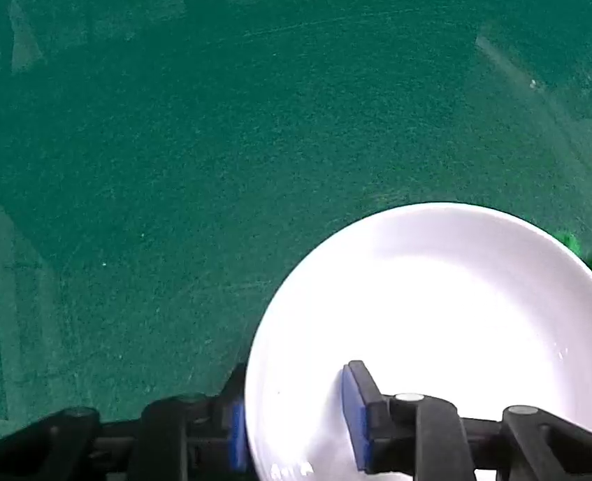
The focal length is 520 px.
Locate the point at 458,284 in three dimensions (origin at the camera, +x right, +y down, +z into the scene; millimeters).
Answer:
(51, 14, 156)

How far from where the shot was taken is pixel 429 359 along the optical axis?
0.15 metres

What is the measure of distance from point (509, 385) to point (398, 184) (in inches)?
3.93

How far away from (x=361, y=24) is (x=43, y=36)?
0.18 meters

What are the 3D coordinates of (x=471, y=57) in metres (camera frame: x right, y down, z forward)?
(0.093, -0.097, 0.252)

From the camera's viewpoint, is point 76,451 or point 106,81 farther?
point 106,81

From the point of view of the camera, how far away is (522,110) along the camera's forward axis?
237 millimetres

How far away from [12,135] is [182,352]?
14.5cm

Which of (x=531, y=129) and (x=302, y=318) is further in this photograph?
(x=531, y=129)

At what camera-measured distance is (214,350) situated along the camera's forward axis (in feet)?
0.61

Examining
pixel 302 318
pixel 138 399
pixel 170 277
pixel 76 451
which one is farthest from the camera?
pixel 170 277

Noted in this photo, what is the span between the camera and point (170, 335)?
187 millimetres

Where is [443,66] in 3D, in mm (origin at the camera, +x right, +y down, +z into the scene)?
(75, -90, 249)

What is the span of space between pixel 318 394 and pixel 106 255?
10.9cm

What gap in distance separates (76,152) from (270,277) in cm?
11.1

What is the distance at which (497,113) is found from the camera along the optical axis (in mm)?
236

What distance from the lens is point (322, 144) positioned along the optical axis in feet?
0.74

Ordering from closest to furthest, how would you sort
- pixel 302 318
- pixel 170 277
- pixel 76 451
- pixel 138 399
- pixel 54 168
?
pixel 76 451, pixel 302 318, pixel 138 399, pixel 170 277, pixel 54 168

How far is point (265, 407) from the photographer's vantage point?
0.430 ft

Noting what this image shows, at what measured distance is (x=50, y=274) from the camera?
198 millimetres

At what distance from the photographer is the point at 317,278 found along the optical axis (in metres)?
0.14

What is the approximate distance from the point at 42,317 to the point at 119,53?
0.476 feet

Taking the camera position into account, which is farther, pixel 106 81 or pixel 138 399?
pixel 106 81
